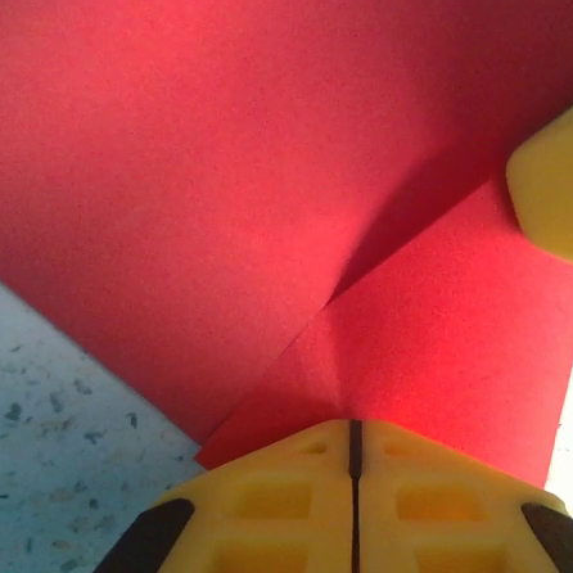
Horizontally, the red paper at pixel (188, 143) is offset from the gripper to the left.
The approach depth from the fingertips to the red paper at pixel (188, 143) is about 0.9 centimeters.
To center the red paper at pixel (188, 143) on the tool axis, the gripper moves 2.6 centimeters to the left and 5.4 centimeters up.
